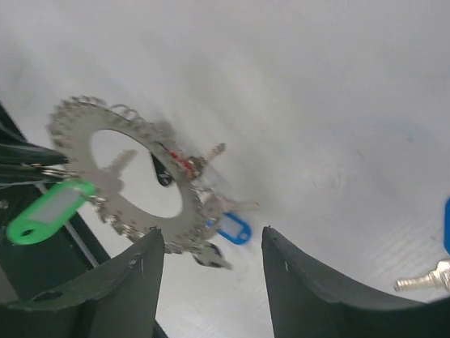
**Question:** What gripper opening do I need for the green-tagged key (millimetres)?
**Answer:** 17mm

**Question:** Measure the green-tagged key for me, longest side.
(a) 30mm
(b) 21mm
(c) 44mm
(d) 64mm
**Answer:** (c) 44mm

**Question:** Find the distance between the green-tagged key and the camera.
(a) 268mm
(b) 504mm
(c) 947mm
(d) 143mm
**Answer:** (d) 143mm

